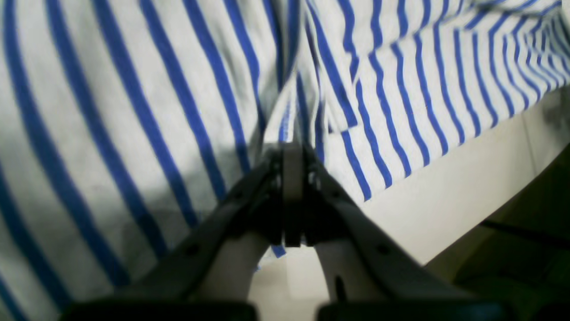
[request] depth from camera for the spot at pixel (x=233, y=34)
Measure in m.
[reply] It's roughly 0.118 m from the lens.
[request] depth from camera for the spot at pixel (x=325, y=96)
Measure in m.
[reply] It's roughly 0.130 m from the lens.
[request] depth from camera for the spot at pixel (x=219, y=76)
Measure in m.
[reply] It's roughly 0.120 m from the lens.
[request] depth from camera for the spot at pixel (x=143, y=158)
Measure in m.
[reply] It's roughly 0.114 m from the lens.
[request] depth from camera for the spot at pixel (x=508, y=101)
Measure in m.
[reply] It's roughly 0.181 m from the lens.
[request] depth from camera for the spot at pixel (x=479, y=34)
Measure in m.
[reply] It's roughly 0.172 m from the lens.
